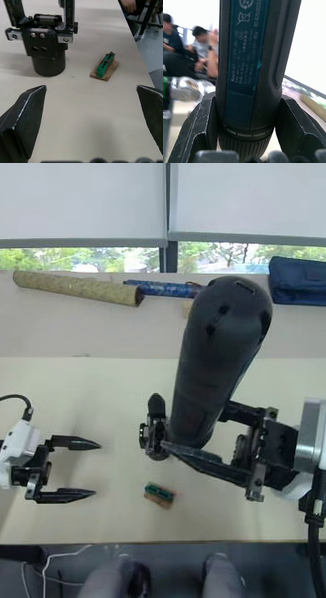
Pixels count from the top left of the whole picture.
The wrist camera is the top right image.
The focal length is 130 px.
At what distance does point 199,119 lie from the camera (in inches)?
2.40

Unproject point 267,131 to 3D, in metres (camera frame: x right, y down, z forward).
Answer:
(0.013, 0.029, 0.077)

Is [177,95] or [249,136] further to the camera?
[177,95]

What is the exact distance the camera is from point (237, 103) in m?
0.067

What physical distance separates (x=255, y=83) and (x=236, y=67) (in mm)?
12

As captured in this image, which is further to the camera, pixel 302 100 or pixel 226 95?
pixel 302 100

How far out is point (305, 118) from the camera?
0.213 feet

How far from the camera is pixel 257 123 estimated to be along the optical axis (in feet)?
0.233

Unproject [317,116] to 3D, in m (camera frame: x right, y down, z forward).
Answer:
(0.314, 0.151, 0.592)

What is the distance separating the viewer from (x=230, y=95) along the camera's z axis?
2.62 inches

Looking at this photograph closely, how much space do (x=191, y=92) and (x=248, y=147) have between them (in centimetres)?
34.0

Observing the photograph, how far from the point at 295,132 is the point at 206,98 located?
0.050 m

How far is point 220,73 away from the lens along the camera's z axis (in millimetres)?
65

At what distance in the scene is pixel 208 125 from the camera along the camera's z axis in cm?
5.9

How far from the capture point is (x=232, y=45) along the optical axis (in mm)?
59

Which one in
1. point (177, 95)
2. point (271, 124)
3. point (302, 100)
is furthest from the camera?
point (302, 100)

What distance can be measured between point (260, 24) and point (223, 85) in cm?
3.3

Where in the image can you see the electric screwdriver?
(252,61)
